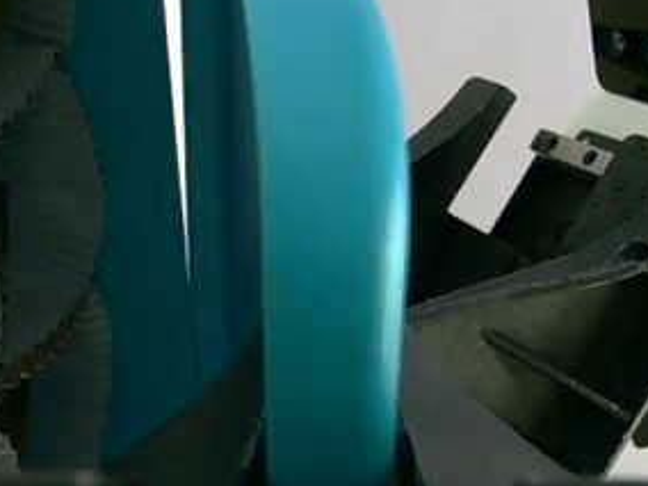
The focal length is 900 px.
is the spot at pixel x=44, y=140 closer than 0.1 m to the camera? No.
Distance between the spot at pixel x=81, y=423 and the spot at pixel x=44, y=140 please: Roughly 0.095 m.
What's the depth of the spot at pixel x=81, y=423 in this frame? Roughly 0.292 m.
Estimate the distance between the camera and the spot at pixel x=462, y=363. Roughly 0.230 m.
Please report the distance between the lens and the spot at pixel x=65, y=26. Roughly 0.245 m.
